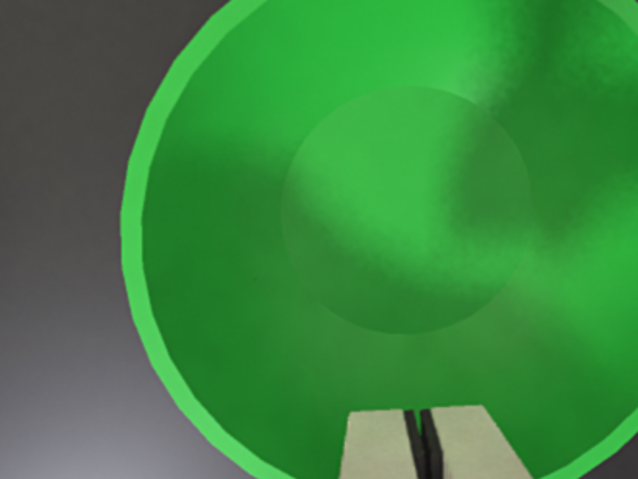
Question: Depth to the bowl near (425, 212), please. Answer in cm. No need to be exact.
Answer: Looks like 14 centimeters.

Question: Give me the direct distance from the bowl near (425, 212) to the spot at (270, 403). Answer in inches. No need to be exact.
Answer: Straight line: 2 inches.

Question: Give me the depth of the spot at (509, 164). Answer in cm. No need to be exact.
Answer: Roughly 14 centimeters from the viewpoint.

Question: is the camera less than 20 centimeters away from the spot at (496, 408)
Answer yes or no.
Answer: yes

